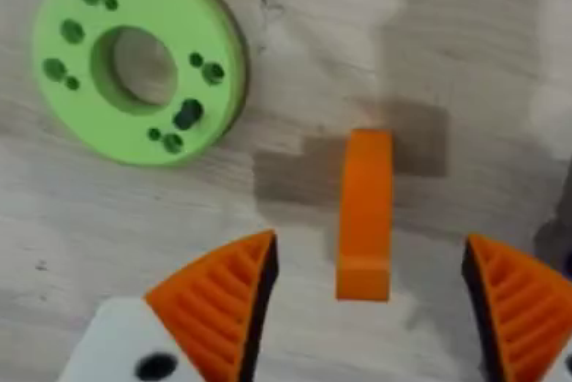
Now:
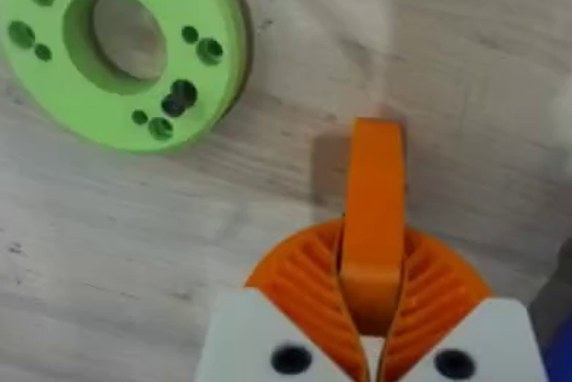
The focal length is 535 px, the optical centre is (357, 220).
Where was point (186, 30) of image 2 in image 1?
[193, 56]
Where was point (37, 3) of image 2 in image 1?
[68, 42]
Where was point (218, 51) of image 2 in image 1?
[220, 74]
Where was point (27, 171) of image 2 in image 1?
[53, 193]
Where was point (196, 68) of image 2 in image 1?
[202, 88]
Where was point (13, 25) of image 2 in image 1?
[48, 62]
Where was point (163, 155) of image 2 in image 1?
[174, 169]
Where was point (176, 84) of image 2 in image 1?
[185, 102]
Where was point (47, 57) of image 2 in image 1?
[76, 87]
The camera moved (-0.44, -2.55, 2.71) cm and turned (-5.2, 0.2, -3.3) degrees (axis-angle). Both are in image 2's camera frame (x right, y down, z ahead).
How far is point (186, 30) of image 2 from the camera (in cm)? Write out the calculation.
Same point in image 1: (193, 56)
Lens distortion: small
Corrected for the turn = (193, 56) rotated by (5.2, -0.2, 3.3) degrees = (197, -9)
Parallax in y = -9 - 30 = -39 px
Pixels from centre = -9 - 220 = -229 px
Depth = (focal length * move down - pixels from centre * move ahead) / parallax = (535 * (-2.55) - (-229) * 2.71) / (-39) = (-1364.25 - (-620.59)) / (-39) = -743.66 / (-39) = 19.1 cm
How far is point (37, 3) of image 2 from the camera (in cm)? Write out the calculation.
Same point in image 1: (68, 42)
Lens distortion: small
Corrected for the turn = (68, 42) rotated by (5.2, -0.2, 3.3) degrees = (67, -31)
Parallax in y = -31 - 3 = -34 px
Pixels from centre = -31 - 220 = -251 px
Depth = (focal length * move down - pixels from centre * move ahead) / parallax = (535 * (-2.55) - (-251) * 2.71) / (-34) = (-1364.25 - (-680.21)) / (-34) = -684.04 / (-34) = 20.1 cm
